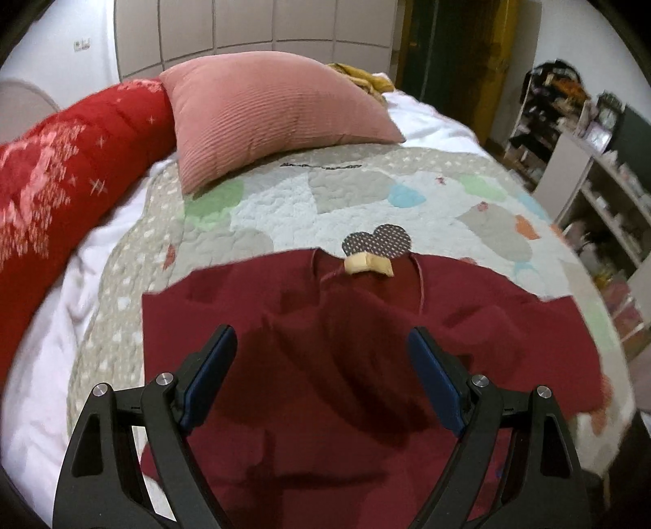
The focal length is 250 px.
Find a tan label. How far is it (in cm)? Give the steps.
Position in the image: (368, 264)
Edges: (343, 262), (391, 265)
Apparent span = √((391 − 343)² + (265 − 262)²) = 48 px
Real span ≈ 4.6 cm
Depth = focal length × real span ÷ apparent span = 250 × 4.6 ÷ 48 = 24.0 cm
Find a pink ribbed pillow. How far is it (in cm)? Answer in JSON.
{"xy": [268, 118], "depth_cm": 28.9}
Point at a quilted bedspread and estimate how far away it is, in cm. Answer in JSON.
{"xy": [285, 211], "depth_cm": 28.8}
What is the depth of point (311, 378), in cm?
15.5
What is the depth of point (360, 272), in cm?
22.6
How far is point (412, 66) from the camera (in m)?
1.992
